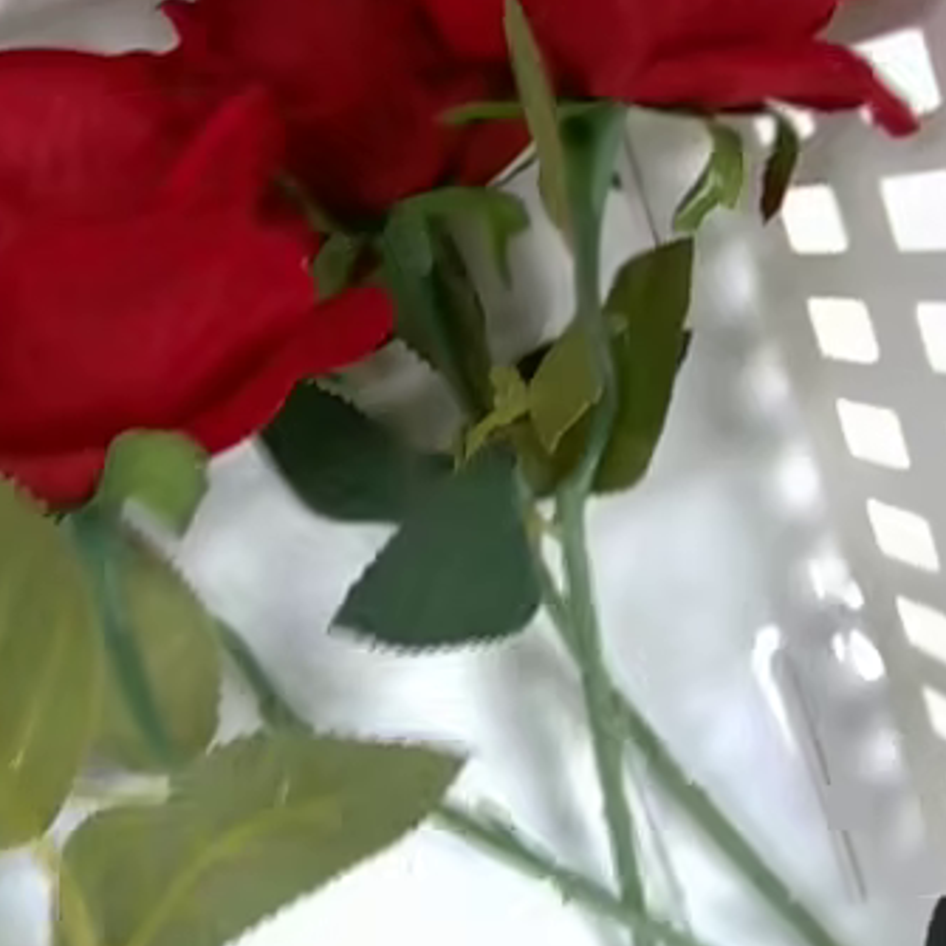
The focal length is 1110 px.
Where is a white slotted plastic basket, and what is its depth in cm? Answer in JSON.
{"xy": [865, 552], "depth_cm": 26.7}
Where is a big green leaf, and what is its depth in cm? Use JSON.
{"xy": [464, 557], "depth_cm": 17.9}
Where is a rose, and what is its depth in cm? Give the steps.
Position in the image: (26, 269)
Edges: (66, 55), (66, 501)
Apparent size = 501 − 55 = 446 px
True size ≈ 6.2 cm
Distance = focal length × true size ÷ apparent size = 1110 × 6.2 ÷ 446 = 15.4 cm
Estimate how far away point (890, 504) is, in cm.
25.1
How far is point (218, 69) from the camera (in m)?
0.188
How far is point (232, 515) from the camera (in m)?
0.255
